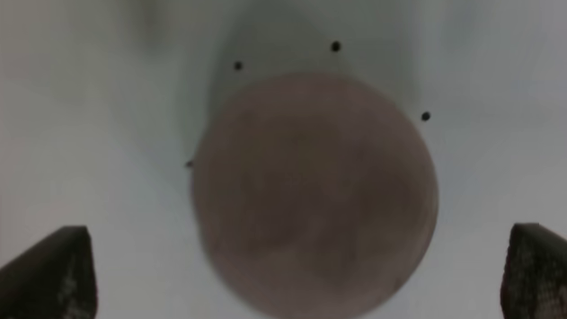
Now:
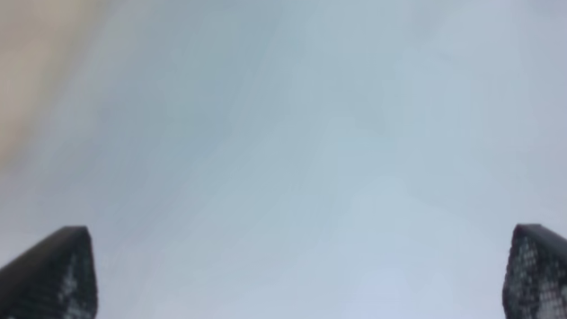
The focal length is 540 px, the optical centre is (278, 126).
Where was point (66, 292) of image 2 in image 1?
on the gripper
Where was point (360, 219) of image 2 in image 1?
out of view
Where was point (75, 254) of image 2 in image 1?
on the gripper
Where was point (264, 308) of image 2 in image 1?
out of view
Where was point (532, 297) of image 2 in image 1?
on the gripper
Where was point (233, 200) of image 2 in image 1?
out of view
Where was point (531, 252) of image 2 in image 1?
on the gripper
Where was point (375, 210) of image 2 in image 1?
out of view
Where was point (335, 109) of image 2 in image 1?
out of view
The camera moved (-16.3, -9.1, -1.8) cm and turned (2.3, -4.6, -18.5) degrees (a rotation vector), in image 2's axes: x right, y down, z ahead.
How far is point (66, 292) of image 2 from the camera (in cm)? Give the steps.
Same point in image 1: it moves with the camera, so can't triangulate
Estimated depth ≈ 10.6 cm
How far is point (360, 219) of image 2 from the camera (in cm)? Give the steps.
Same point in image 1: out of view, so can't triangulate
Estimated depth ≈ 20.4 cm
